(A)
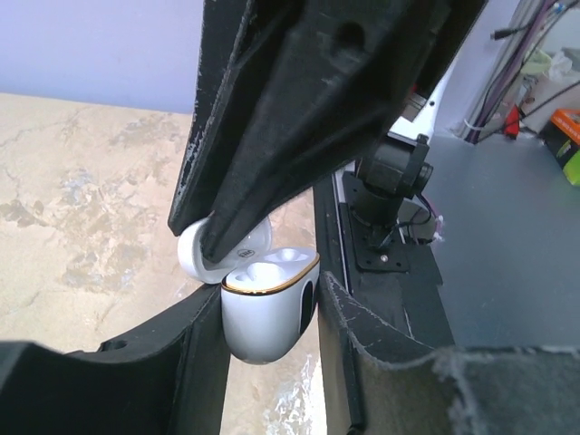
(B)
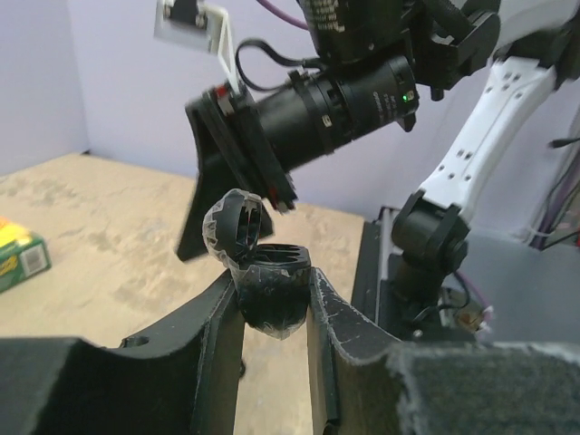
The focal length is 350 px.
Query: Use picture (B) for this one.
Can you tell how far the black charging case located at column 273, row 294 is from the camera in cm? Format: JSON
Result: {"value_cm": 10.8}
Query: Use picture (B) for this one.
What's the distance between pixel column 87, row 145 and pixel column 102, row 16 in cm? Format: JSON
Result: {"value_cm": 30.5}
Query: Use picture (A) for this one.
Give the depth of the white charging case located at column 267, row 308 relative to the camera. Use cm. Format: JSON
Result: {"value_cm": 10.5}
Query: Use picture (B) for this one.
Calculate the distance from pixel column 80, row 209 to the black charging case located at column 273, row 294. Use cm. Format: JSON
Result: {"value_cm": 62.3}
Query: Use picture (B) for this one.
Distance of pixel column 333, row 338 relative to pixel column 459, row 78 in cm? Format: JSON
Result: {"value_cm": 23.9}
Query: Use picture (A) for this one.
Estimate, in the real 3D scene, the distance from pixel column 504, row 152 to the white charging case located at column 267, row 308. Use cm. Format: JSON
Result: {"value_cm": 76.2}
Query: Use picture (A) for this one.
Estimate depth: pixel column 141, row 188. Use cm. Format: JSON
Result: {"value_cm": 50.9}
